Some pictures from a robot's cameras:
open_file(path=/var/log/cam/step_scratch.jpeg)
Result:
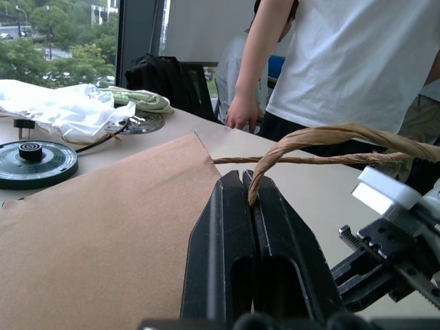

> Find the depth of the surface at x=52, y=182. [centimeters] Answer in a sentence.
The surface at x=52, y=182 appears at a camera distance of 36.3 cm.
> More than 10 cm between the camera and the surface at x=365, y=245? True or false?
true
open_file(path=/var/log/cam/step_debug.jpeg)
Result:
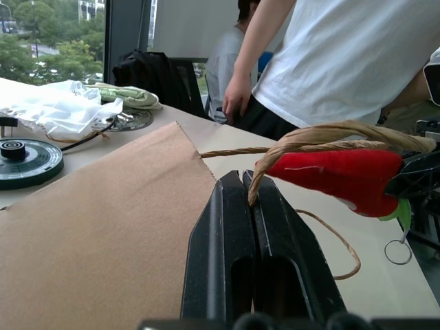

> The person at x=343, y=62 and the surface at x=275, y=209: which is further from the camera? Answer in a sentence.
Of the person at x=343, y=62 and the surface at x=275, y=209, the camera is farther from the person at x=343, y=62.
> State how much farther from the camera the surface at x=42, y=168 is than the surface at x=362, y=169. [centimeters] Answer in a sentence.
From the camera, the surface at x=42, y=168 is more distant than the surface at x=362, y=169 by 24.3 cm.
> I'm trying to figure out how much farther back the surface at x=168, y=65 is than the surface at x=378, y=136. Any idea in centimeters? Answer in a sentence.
Along the depth axis, the surface at x=168, y=65 lies beyond the surface at x=378, y=136 by 83.4 cm.
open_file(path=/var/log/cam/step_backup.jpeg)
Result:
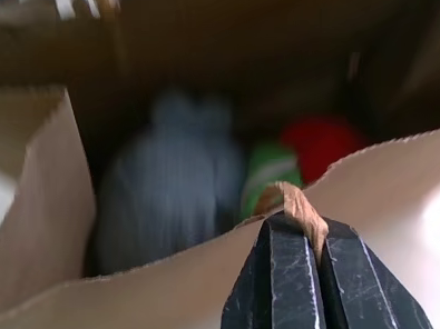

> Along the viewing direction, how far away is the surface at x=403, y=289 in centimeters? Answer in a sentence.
The estimated depth of the surface at x=403, y=289 from the camera is 6.4 cm.
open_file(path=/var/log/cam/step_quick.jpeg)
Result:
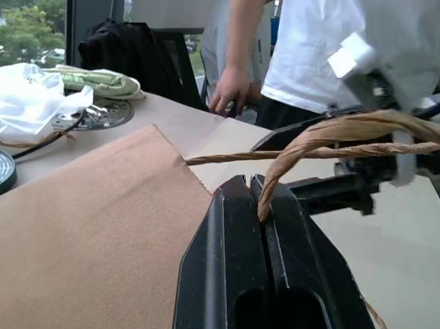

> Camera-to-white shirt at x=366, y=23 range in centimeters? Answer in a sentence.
The camera is separated from the white shirt at x=366, y=23 by 71.0 cm.
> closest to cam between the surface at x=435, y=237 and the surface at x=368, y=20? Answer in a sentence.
From the camera's viewpoint, the closer of the surface at x=435, y=237 and the surface at x=368, y=20 is the surface at x=435, y=237.
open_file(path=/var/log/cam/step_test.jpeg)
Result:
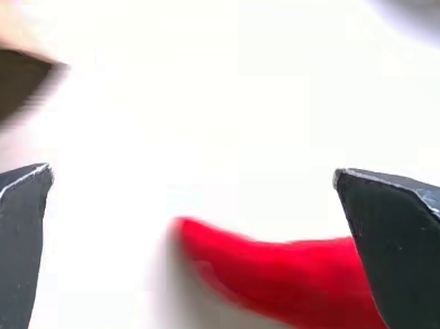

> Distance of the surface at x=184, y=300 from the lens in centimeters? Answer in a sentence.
The camera depth at the surface at x=184, y=300 is 17.4 cm.
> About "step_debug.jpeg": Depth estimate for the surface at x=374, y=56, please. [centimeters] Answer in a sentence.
The picture puts the surface at x=374, y=56 at a depth of 65.1 cm.
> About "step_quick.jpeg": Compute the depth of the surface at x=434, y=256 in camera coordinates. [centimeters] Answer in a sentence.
In camera coordinates, the surface at x=434, y=256 has a depth of 41.0 cm.
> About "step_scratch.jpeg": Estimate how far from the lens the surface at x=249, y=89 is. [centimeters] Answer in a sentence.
The surface at x=249, y=89 appears at a camera distance of 77.3 cm.
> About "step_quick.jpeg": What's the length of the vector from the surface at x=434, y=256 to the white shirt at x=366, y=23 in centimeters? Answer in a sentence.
The direct distance between the surface at x=434, y=256 and the white shirt at x=366, y=23 works out to 49.2 cm.
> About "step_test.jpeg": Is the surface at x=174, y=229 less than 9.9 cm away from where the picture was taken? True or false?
false
